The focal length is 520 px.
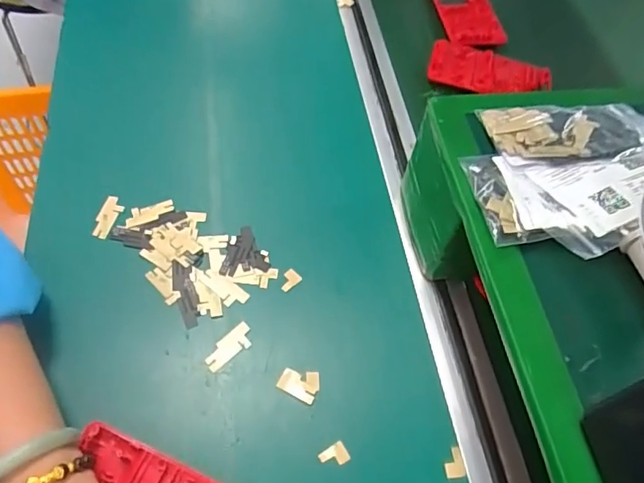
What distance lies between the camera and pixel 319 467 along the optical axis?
93.3cm

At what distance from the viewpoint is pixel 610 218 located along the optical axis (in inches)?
11.68

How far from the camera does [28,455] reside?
0.850ft

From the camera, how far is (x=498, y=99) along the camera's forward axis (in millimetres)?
369

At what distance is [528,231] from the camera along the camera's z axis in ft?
0.99

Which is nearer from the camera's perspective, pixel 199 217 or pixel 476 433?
pixel 476 433

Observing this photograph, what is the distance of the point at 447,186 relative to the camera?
0.35 metres

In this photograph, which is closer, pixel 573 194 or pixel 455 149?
pixel 573 194

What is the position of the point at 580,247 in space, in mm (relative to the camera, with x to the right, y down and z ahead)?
(137, 3, 285)

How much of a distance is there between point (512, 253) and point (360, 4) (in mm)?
407

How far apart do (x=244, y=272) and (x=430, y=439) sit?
626 mm

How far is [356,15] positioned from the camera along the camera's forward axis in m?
0.59

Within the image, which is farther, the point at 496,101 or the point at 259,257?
the point at 259,257

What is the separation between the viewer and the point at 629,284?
302 millimetres

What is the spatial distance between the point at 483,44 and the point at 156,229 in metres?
0.39

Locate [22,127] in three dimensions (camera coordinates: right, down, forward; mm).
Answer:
(-594, -226, 990)

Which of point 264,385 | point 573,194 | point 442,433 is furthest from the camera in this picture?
point 264,385

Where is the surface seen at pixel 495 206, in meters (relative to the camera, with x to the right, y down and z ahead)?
(0.101, -0.021, 0.311)

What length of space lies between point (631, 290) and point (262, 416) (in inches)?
31.36

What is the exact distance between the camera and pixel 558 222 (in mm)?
300

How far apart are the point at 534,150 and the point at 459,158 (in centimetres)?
4.5

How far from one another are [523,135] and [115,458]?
33.2 cm

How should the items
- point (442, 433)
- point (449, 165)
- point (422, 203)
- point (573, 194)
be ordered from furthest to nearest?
point (442, 433)
point (422, 203)
point (449, 165)
point (573, 194)
